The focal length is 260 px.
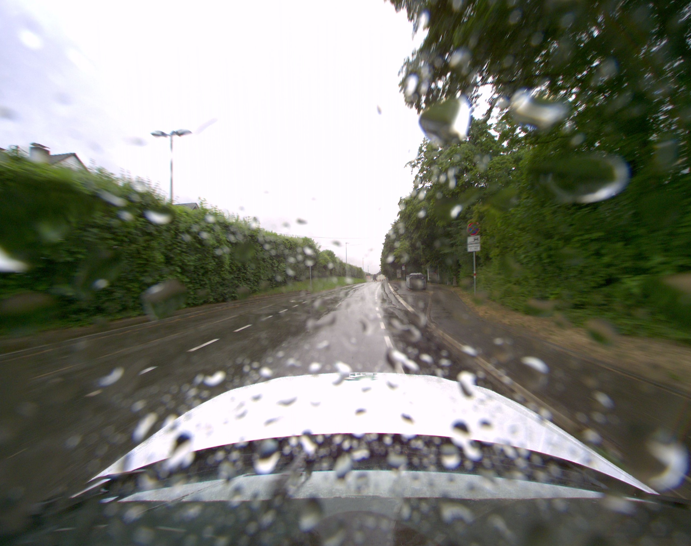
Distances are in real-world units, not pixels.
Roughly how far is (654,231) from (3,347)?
13.8 metres

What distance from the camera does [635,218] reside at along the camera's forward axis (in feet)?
19.6

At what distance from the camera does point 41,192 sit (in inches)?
258

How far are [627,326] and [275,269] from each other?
19.7m

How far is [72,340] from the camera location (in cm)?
657

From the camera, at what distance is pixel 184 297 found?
40.9 feet

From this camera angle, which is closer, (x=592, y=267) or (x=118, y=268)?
(x=592, y=267)

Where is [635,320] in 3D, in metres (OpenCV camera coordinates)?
(5.12, 0.83, 4.52)

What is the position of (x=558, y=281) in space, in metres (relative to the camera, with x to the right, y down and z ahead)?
(5.37, 0.21, 6.52)

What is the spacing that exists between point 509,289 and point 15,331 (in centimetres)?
1324

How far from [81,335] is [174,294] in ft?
12.4

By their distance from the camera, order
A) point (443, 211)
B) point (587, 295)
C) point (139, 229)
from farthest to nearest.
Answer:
point (443, 211) > point (139, 229) > point (587, 295)

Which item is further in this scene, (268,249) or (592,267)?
(268,249)

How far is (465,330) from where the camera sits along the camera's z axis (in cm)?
648

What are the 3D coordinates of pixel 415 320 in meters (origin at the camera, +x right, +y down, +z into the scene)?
(2.30, 1.56, 8.65)

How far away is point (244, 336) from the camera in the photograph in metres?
16.5

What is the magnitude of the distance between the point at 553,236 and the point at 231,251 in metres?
14.6

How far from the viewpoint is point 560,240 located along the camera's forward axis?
6743 mm

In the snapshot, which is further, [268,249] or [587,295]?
[268,249]

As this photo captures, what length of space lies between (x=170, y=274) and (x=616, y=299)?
13.5 m

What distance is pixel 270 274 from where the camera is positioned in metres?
20.4

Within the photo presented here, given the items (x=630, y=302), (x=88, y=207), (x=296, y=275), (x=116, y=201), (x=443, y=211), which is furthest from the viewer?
(x=296, y=275)

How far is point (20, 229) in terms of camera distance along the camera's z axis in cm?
641
